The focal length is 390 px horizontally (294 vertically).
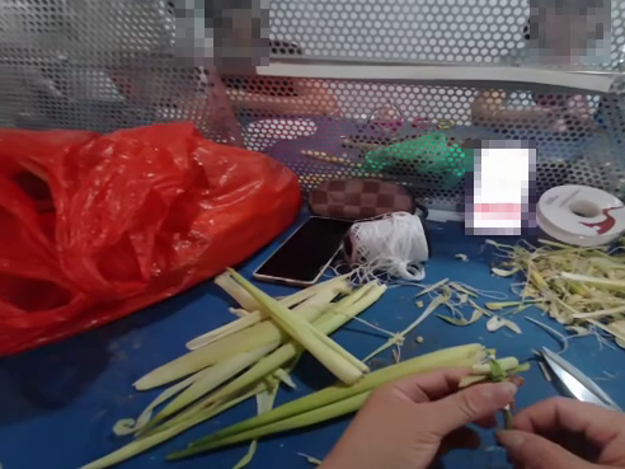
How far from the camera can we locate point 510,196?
492mm

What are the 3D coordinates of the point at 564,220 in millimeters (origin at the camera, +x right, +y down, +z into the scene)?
(307, -23, 423)

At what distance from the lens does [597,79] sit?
36.9cm

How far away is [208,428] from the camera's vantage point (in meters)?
0.32

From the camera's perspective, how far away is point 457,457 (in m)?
0.26

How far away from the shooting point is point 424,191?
1.950ft

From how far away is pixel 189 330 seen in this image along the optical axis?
435mm

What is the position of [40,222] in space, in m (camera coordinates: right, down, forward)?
(-0.203, -0.010, 0.370)

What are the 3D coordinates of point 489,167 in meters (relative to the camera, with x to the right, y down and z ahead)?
(0.237, -0.118, 0.487)

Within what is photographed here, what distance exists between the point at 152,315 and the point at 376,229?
0.871 feet

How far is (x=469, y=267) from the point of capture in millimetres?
458

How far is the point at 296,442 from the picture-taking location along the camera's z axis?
0.30 meters

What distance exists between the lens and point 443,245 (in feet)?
1.66
